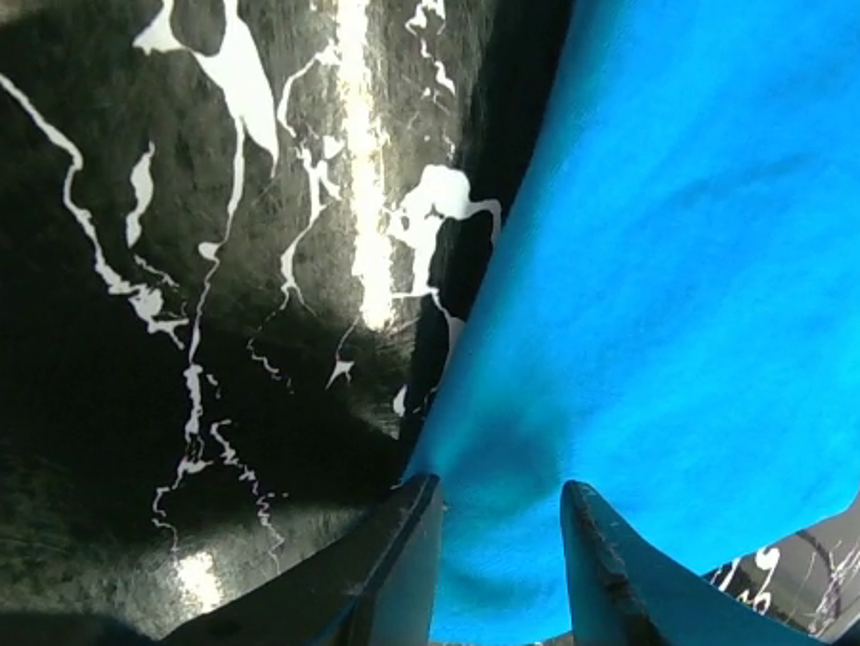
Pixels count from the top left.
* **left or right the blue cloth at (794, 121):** right
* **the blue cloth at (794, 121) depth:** 15.6cm
